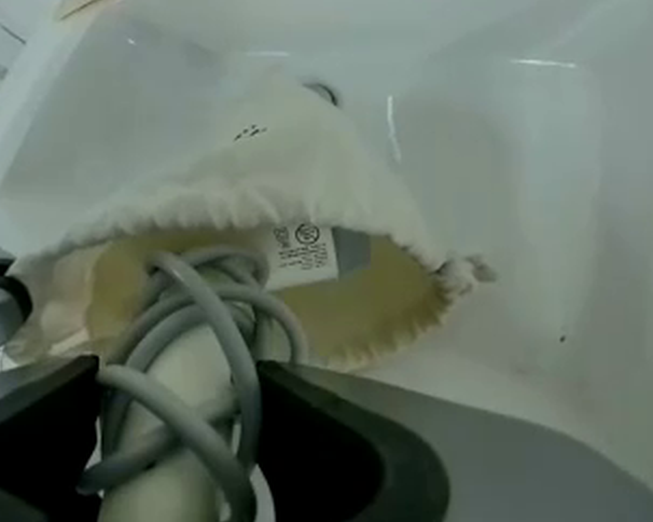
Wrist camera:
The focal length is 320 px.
* **the surface at 74,171 distance from viewpoint:** 13.0 inches
* **camera depth of the surface at 468,348:** 8.8 inches
* **depth at the surface at 427,203:** 10.4 inches
* **the surface at 360,63 depth (from camera):** 11.8 inches
* **estimated 3D distance, the surface at 311,397 to the surface at 74,171:** 17.2 inches
* **measured depth of the surface at 311,397:** 3.0 inches
